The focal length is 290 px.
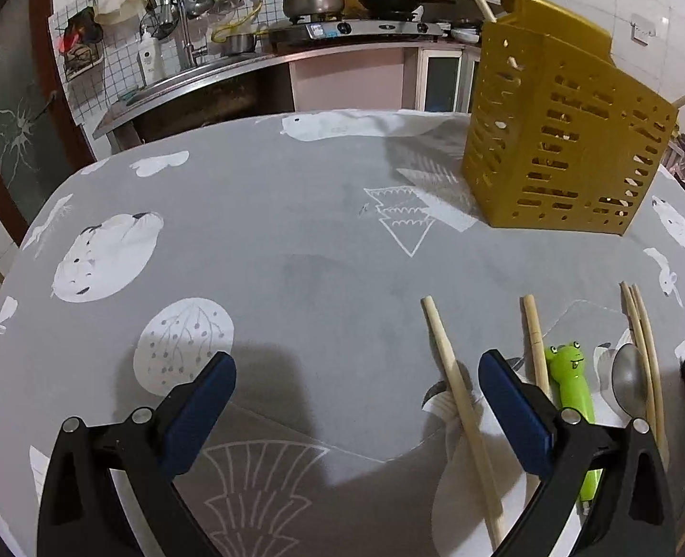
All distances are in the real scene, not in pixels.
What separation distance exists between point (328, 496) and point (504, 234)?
0.571 feet

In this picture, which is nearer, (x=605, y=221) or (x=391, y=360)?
(x=391, y=360)

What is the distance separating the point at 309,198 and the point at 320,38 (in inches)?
36.10

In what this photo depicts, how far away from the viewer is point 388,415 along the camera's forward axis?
0.358 ft

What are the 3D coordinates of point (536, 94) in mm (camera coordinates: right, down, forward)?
(97, -93, 103)

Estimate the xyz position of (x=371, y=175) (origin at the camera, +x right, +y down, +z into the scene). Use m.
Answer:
(0.021, -0.075, 0.207)

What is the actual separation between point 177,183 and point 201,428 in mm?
219

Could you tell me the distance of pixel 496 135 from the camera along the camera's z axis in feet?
0.492

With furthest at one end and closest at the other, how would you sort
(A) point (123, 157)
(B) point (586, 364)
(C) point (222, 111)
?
(C) point (222, 111) → (A) point (123, 157) → (B) point (586, 364)

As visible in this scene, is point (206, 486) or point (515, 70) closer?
point (206, 486)

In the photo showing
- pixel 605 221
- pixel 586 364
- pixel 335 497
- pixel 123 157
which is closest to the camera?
pixel 335 497

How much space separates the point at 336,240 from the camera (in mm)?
168

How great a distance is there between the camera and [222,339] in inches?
5.23

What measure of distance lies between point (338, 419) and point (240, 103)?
97.7 cm

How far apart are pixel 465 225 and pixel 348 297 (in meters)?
0.091

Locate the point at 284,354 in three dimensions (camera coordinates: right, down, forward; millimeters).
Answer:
(-26, 34, 128)

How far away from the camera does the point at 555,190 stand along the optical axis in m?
0.148

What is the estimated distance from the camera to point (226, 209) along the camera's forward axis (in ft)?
0.632

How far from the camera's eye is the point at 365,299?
144 mm

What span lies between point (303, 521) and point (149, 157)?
0.359 metres

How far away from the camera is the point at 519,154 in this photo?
13.3 centimetres

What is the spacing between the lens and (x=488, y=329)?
0.129 metres

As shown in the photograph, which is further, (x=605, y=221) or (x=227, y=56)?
(x=227, y=56)
